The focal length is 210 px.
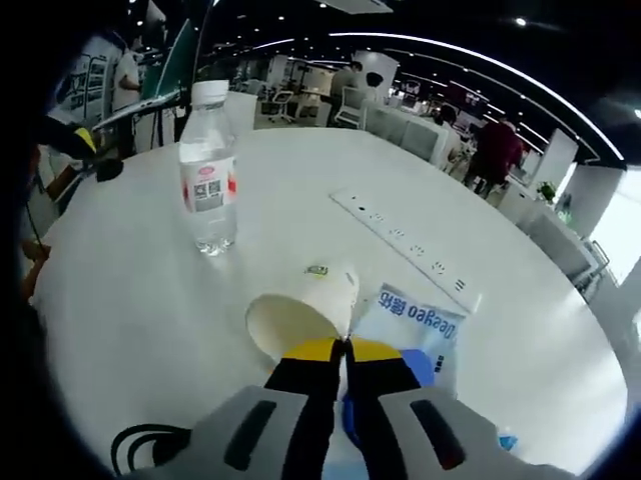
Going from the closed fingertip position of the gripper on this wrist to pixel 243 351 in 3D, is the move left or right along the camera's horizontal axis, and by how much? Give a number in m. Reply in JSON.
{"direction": "left", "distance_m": 0.096}

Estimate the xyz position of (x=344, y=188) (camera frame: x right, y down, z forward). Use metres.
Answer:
(0.011, -0.112, 0.419)

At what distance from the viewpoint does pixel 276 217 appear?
0.992 feet

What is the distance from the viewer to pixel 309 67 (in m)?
3.615

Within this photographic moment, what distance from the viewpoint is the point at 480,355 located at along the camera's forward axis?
20.3cm

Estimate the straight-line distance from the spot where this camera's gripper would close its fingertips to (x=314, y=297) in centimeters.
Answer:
3.4

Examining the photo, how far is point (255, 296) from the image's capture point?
20.2 centimetres

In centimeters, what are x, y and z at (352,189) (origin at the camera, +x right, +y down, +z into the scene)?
(2.7, -11.2, 42.5)

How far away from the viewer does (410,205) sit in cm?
44.3

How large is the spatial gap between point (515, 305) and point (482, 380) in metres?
0.206

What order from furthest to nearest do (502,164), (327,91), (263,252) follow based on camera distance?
(327,91), (502,164), (263,252)

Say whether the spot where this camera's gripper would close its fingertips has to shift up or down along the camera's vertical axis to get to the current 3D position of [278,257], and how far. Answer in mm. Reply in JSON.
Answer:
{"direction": "up", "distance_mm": 39}

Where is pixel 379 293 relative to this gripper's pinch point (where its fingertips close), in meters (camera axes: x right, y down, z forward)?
(0.033, -0.001, 0.096)

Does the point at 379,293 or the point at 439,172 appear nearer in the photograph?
the point at 379,293

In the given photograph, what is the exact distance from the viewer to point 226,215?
0.617ft

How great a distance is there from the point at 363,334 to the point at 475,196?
782mm

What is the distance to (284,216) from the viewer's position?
0.308 metres

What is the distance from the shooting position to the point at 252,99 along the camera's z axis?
152.2 centimetres

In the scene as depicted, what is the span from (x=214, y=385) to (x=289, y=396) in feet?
0.410

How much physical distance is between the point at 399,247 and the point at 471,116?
3365mm

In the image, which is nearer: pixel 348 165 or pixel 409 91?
pixel 348 165

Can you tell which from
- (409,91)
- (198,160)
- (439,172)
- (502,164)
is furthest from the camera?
(409,91)

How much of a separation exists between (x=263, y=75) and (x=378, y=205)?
5.372m

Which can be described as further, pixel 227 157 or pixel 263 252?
pixel 263 252

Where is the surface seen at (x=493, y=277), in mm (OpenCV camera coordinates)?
(306, 67, 334)

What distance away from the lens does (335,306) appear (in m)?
0.134

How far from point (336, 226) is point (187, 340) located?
0.252m
